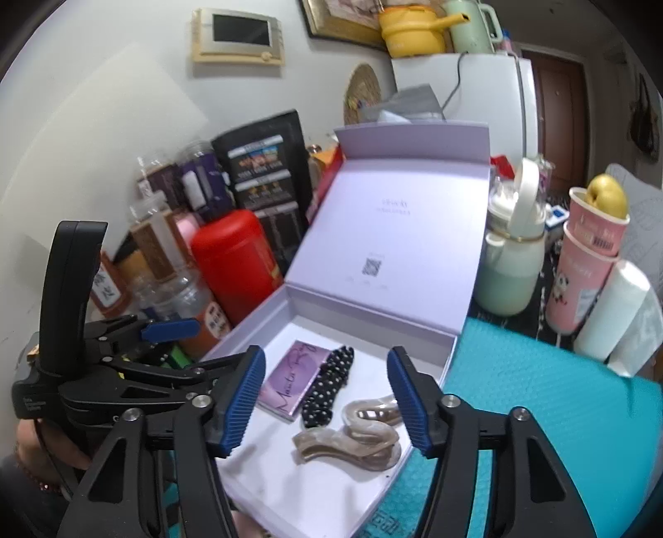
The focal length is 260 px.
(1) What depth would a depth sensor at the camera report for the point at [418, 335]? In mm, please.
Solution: About 239 mm.
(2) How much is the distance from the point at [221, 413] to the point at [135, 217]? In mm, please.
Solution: About 279 mm.
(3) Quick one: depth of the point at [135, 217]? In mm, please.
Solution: About 234 mm.
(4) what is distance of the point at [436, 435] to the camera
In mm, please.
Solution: About 63 mm.
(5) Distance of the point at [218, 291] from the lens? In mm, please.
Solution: About 317 mm.
